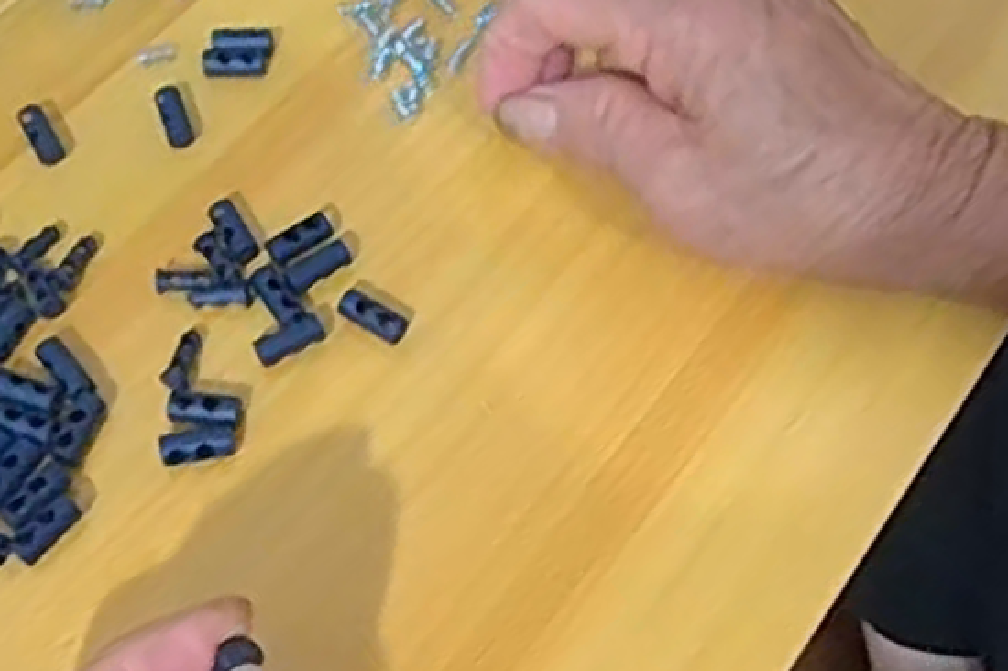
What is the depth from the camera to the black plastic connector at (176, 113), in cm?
34.4
